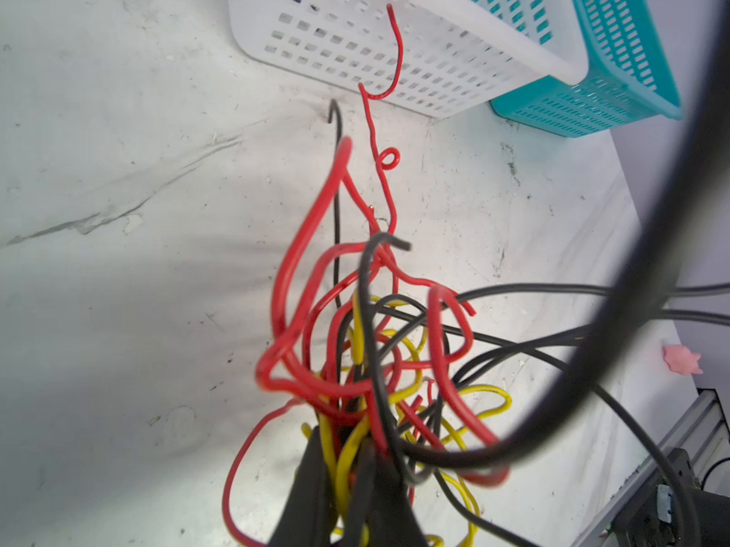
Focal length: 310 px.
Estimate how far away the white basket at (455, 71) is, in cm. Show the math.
Actual size ≈ 23.1 cm
Edge pixels: (256, 58), (586, 58)
Size in pixels = 586 − 256 = 330 px
Distance from the camera = focal length × actual size ÷ size in pixels = 310 × 23.1 ÷ 330 = 21.7 cm
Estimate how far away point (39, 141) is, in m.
0.141
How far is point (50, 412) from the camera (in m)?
0.124
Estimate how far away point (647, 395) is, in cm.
38.7
